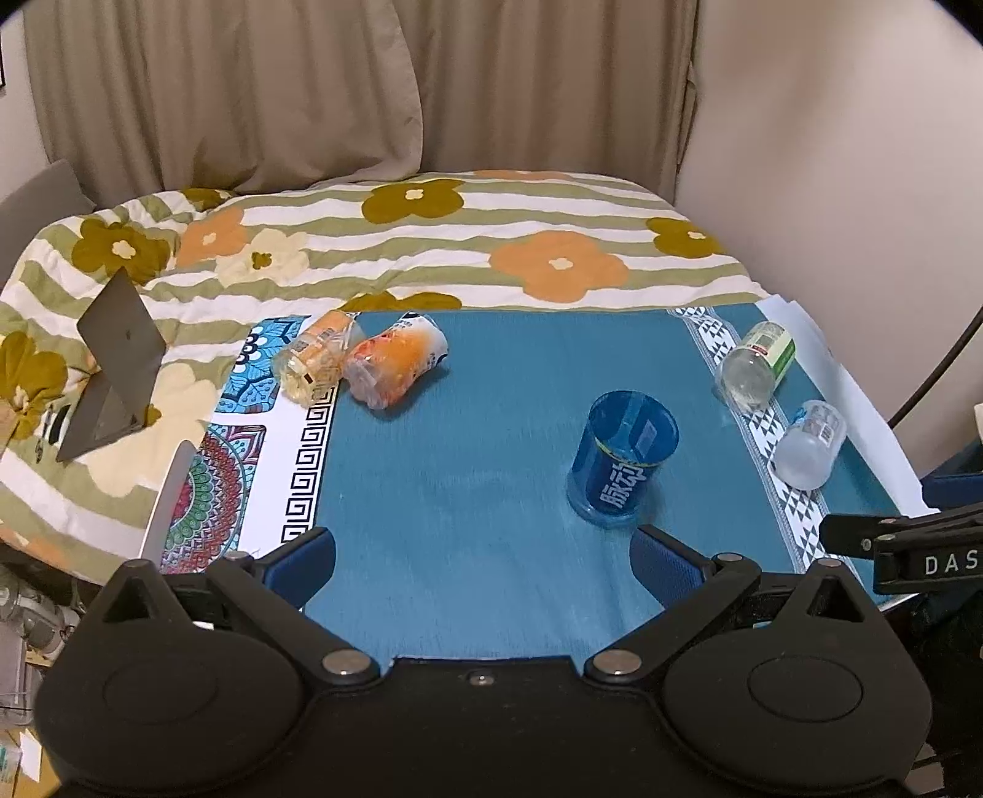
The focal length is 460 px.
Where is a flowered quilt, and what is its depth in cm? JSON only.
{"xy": [216, 264], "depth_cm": 94.6}
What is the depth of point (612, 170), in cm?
139.9
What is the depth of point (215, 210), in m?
1.13
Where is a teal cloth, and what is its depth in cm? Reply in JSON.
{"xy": [466, 552], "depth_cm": 32.7}
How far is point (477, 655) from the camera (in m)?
0.28
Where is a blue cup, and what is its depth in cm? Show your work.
Pixel: (630, 433)
Opposite edges: (587, 520), (649, 396)
Span in the image = √((649 − 587)² + (520 − 396)²) = 139 px
True span ≈ 10.3 cm
Distance from the camera = focal length × true span / span in the image = 460 × 10.3 / 139 = 34.1 cm
